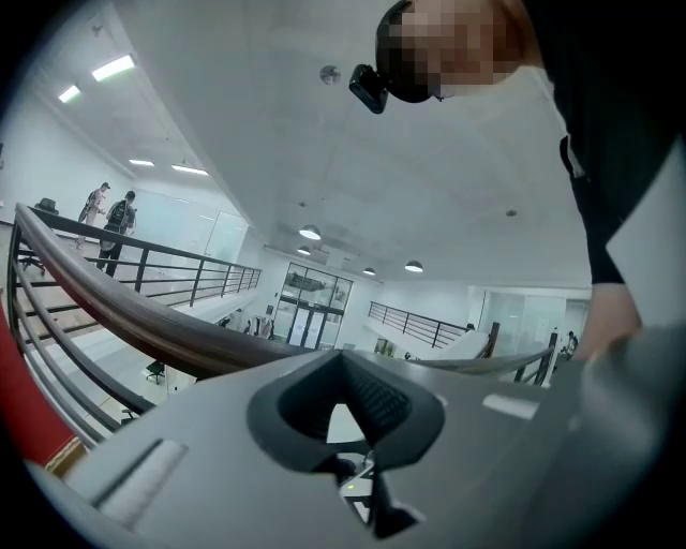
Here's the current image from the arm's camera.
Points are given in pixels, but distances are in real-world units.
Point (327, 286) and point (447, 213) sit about 6.00 meters from each other.
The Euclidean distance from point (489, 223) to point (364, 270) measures 4.64 meters.
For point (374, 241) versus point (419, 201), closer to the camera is point (419, 201).
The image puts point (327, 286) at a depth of 7.94 meters.
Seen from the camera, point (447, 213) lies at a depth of 3.17 meters.
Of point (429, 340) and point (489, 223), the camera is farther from point (429, 340).
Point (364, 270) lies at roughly 6.72 meters from the camera.
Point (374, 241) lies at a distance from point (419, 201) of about 2.67 meters.
